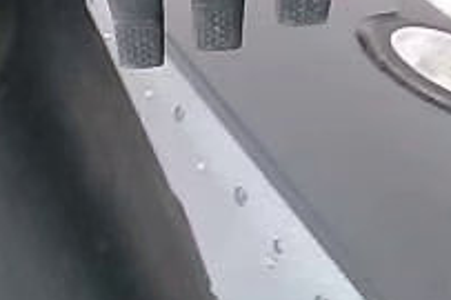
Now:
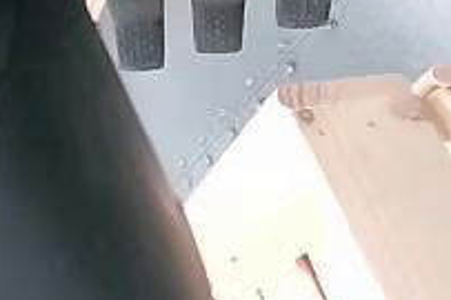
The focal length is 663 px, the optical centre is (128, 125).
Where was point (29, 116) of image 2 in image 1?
on the gripper
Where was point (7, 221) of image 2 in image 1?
on the gripper
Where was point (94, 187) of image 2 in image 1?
on the gripper
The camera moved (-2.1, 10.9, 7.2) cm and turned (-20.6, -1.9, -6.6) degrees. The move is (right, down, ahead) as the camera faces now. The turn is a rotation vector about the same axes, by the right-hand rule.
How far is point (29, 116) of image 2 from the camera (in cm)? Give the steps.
Match in image 1: it moves with the camera, so can't triangulate
Depth by eye ≈ 6.1 cm
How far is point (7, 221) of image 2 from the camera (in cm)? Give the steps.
Match in image 1: it moves with the camera, so can't triangulate
Depth by eye ≈ 6.2 cm
